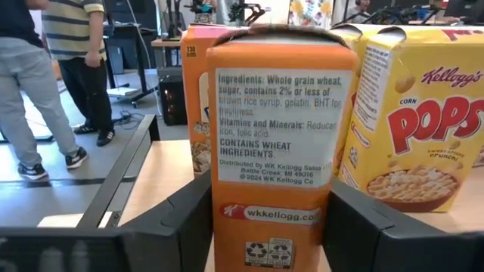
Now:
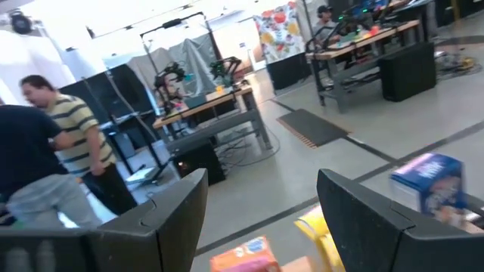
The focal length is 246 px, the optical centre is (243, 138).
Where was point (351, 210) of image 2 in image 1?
on the gripper
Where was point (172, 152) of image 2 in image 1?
[161, 77]
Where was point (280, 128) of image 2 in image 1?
hidden
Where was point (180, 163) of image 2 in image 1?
[166, 91]
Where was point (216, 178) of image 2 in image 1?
hidden
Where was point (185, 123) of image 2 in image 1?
hidden
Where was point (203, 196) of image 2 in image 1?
on the gripper
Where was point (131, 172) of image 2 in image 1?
[113, 86]
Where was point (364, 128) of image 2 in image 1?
hidden
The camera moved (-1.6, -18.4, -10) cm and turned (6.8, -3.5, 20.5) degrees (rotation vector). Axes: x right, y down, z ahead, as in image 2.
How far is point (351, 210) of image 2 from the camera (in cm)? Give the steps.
In image 1: it moves with the camera, so can't triangulate
Estimated depth ≈ 7.9 cm
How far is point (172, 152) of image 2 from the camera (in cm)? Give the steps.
In image 1: (161, 77)
Lens distortion: small
Without the rotation = (161, 77) rotated by (-6.8, 3.5, -20.5) degrees = (168, 136)
Shift in y = 136 - 152 = -16 px
Pixels from centre = 136 - 138 = -2 px
Depth = (focal length × move down - pixels from centre × move ahead) / shift = (246 × (-18.4) - (-2) × (-10)) / (-16) = (-4526.4 - 20) / (-16) = -4546.4 / (-16) = 284.1 cm
